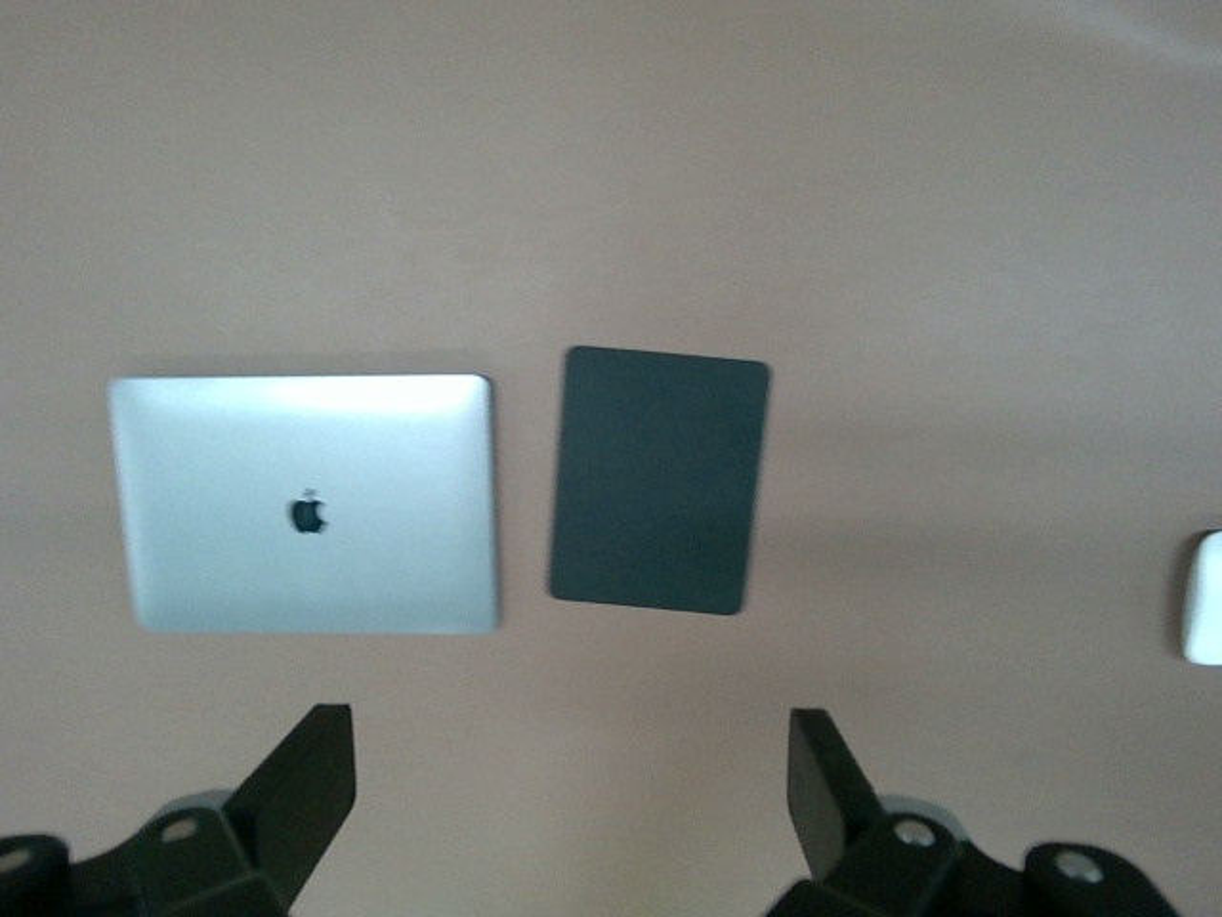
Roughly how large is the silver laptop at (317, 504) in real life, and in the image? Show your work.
True size ~ 31.0 cm
Edges: (120, 507), (492, 502)
Apparent size = sqrt((492 - 120)**2 + (507 - 502)**2) = 372 px
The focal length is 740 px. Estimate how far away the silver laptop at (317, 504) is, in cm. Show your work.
Distance from the camera = focal length * true size / apparent size = 740 * 31.0 / 372 = 61.7 cm
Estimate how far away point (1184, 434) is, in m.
0.589
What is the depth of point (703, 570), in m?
0.608
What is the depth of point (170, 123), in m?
0.564
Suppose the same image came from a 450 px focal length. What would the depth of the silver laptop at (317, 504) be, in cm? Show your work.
Distance from the camera = focal length * true size / apparent size = 450 * 31.0 / 372 = 37.5 cm
